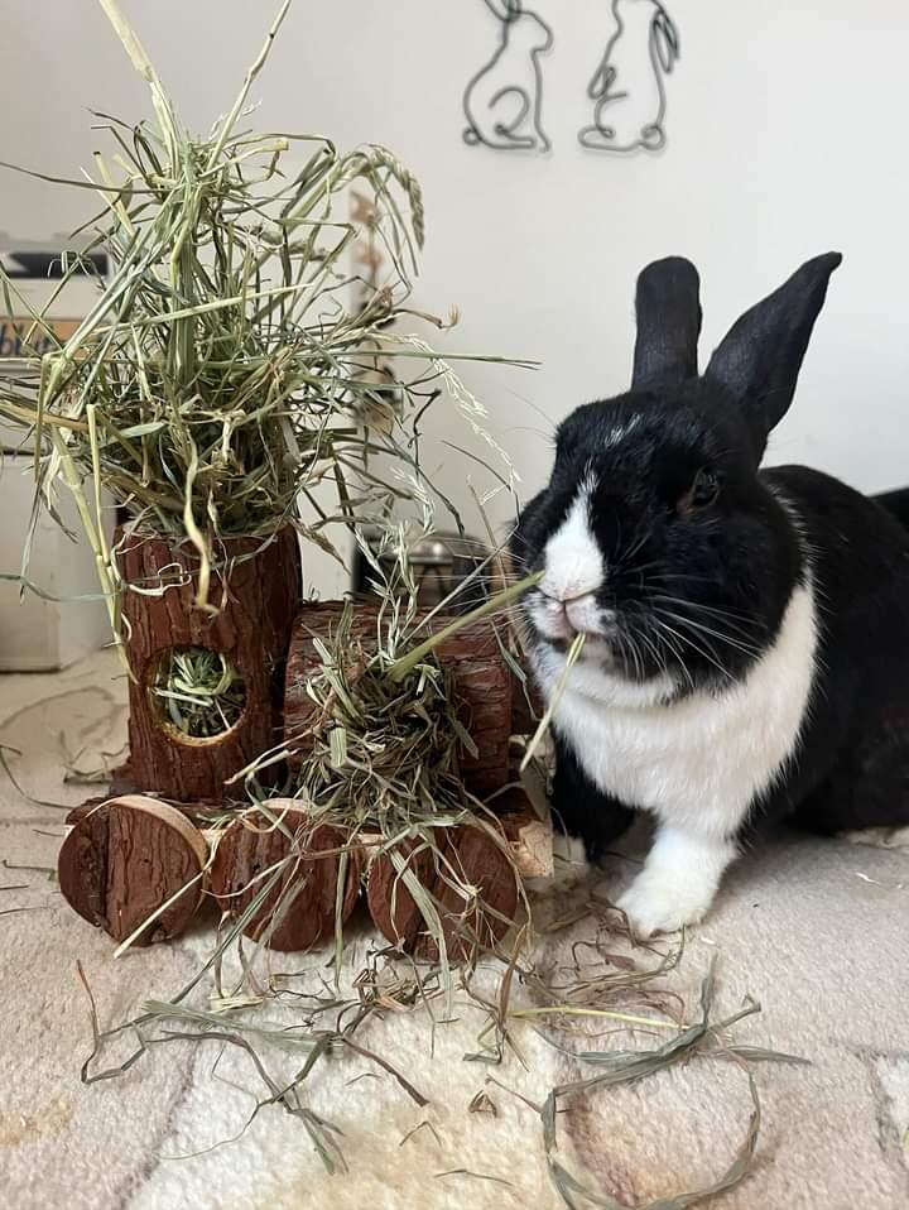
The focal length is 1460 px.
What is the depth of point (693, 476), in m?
0.511
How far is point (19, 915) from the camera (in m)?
0.558
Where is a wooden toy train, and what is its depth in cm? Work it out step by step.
Location: (236, 845)
Edges: (130, 724), (551, 856)
Span in the image = sqrt((551 - 130)**2 + (856 - 724)**2) = 441 px
True span ~ 16.1 cm
Distance from the camera = focal length * true span / span in the image = 1460 * 16.1 / 441 = 53.3 cm
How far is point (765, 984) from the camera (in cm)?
53.8
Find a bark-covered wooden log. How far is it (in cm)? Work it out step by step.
Location: (226, 633)
Edges: (183, 800), (226, 539)
Span in the image = sqrt((226 - 183)**2 + (800 - 539)**2) = 265 px
True span ~ 9.7 cm
Distance from the camera = focal length * true span / span in the image = 1460 * 9.7 / 265 = 53.4 cm
